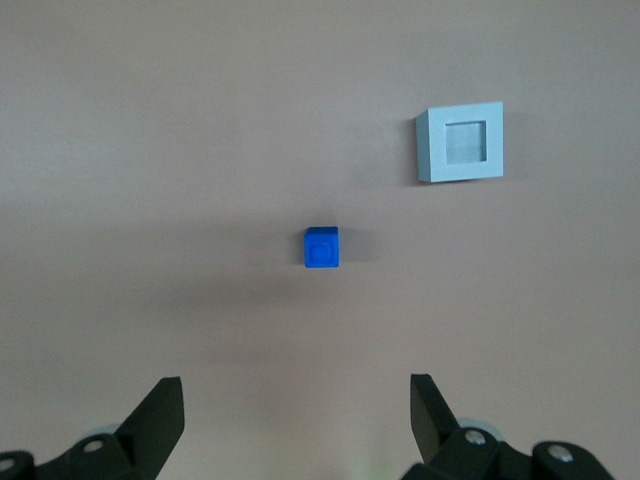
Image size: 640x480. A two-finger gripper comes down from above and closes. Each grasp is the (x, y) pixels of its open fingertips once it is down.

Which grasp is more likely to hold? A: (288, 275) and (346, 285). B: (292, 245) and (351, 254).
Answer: B

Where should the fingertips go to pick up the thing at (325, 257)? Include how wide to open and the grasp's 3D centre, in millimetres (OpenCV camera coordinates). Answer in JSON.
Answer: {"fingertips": [[298, 248], [346, 247]], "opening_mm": 66, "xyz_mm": [-3, 10, 533]}

